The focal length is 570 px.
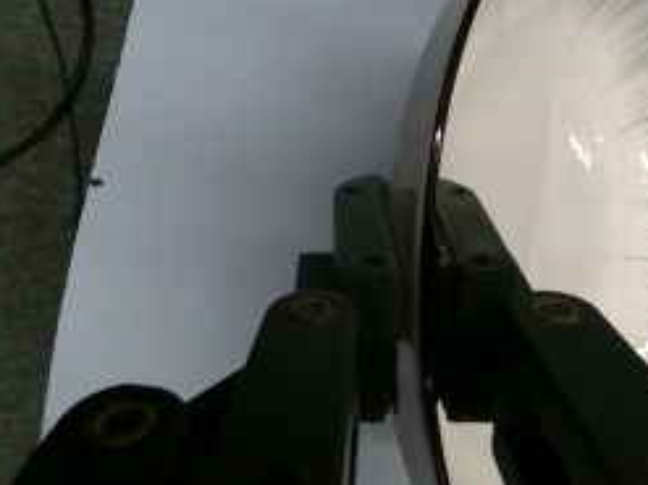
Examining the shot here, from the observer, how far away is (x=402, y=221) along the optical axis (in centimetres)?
9.8

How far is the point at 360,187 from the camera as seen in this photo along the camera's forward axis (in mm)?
118

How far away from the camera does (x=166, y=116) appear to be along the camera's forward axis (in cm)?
17.3

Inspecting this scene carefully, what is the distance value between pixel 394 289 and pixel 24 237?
0.78 metres

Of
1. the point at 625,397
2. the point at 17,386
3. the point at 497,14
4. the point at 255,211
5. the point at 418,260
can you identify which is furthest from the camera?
the point at 17,386

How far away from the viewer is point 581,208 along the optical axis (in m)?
0.20

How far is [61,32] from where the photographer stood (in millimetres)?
772

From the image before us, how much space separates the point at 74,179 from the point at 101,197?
66.2 centimetres

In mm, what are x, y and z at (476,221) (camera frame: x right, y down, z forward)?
(25, -3, 93)

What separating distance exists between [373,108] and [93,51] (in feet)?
2.33

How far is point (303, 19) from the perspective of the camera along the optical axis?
182 millimetres

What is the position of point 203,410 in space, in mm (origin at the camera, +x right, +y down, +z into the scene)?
(-15, 20, 71)

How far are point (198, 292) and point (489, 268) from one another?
11.4 centimetres

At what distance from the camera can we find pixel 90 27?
2.558ft

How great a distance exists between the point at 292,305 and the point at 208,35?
125mm

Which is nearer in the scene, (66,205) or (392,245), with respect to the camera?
(392,245)

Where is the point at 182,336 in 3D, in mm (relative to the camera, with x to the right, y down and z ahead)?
(-41, 28, 172)

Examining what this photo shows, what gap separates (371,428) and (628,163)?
12.9cm

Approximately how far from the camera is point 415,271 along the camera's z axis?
0.09 metres

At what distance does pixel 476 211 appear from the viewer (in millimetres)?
97

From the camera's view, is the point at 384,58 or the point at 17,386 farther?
the point at 17,386

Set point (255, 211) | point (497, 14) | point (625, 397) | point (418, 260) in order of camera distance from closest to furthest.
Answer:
1. point (625, 397)
2. point (418, 260)
3. point (497, 14)
4. point (255, 211)

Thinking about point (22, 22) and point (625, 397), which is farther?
point (22, 22)
